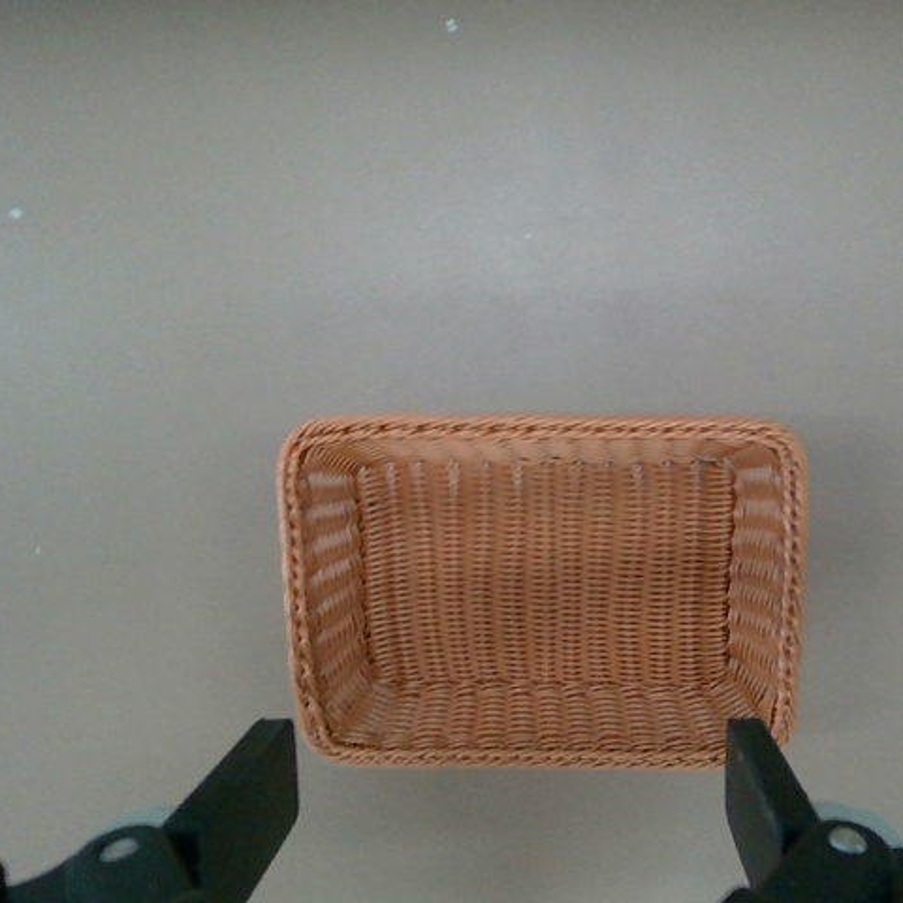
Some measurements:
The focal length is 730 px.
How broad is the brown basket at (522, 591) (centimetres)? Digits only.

23.7

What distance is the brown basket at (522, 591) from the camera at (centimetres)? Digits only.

54.0

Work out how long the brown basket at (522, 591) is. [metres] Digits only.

0.340

